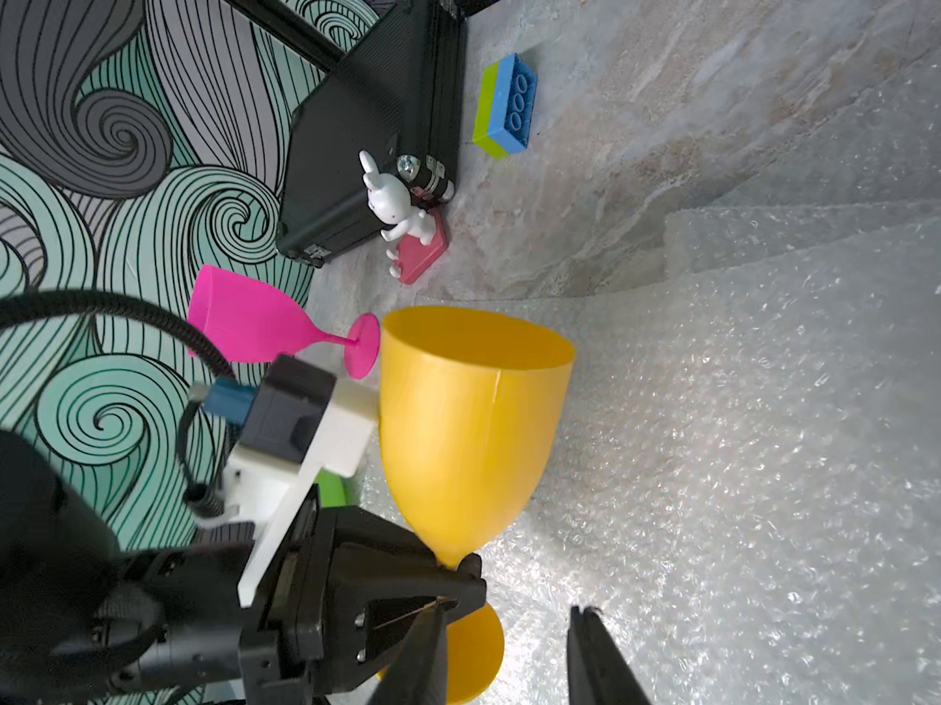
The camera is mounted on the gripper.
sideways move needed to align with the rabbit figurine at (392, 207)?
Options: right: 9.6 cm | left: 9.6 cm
left: 9.6 cm
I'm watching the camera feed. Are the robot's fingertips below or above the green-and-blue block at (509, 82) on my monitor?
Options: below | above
below
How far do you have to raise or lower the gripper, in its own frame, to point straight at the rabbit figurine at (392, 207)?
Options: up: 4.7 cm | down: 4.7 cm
up: 4.7 cm
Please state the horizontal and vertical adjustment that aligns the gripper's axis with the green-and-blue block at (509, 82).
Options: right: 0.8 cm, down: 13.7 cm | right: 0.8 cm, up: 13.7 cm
right: 0.8 cm, up: 13.7 cm
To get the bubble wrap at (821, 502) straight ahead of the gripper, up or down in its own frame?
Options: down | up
down
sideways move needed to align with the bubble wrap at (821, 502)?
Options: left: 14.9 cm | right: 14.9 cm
right: 14.9 cm
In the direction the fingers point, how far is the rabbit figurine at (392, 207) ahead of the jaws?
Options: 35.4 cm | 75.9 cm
35.4 cm
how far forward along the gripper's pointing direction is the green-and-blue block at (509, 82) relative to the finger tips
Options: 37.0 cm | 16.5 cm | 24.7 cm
37.0 cm
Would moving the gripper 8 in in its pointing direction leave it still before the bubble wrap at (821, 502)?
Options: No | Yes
No
